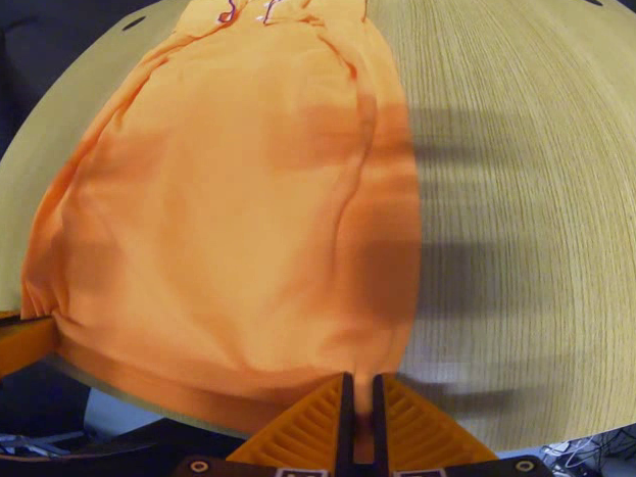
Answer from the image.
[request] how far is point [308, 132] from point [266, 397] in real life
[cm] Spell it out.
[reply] sixteen centimetres
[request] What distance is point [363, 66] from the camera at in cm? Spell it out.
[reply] nineteen centimetres
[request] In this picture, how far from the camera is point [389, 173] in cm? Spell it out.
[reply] sixteen centimetres
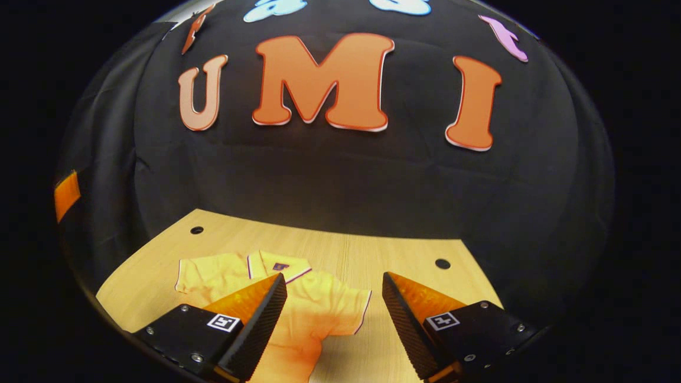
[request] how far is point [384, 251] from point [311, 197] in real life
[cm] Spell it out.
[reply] twenty-eight centimetres
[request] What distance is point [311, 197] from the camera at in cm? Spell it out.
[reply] fifty-six centimetres
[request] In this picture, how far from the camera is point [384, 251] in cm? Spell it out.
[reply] fifty-two centimetres
